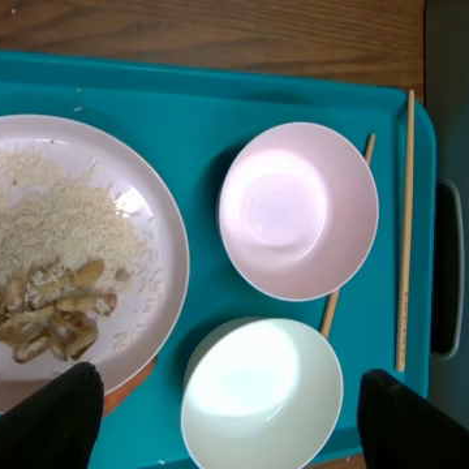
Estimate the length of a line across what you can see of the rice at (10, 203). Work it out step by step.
Physical size ≈ 8.0 cm
Opposite edges: (0, 147), (24, 274)
Apparent size = sqrt((24 - 0)^2 + (274 - 147)^2) = 129 px
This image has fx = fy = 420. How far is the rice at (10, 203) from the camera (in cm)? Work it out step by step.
Distance from the camera = focal length * physical size / apparent size = 420 * 8.0 / 129 = 26.0 cm
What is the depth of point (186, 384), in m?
0.271
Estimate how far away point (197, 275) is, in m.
0.313
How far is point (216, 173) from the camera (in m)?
0.312
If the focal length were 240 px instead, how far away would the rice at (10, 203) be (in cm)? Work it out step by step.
Distance from the camera = focal length * physical size / apparent size = 240 * 8.0 / 129 = 14.9 cm
